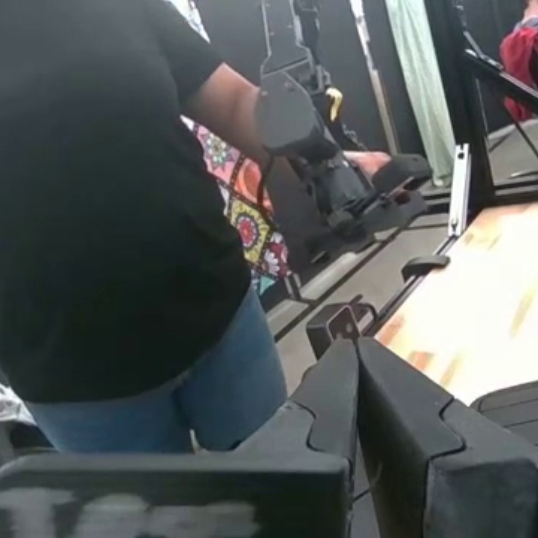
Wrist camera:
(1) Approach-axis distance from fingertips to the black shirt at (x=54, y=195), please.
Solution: 0.357 m.
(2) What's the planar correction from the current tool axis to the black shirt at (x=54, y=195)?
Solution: 0.253 m to the left and 0.037 m down.
